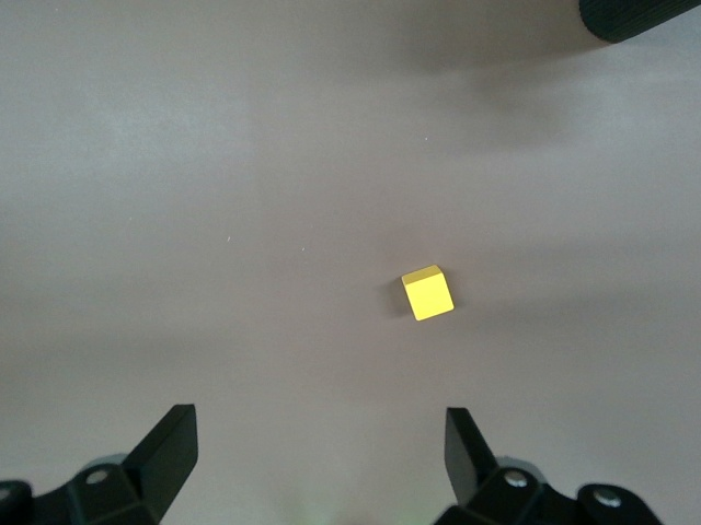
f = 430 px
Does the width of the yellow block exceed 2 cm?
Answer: Yes
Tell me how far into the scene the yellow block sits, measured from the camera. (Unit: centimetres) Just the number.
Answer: 52.4
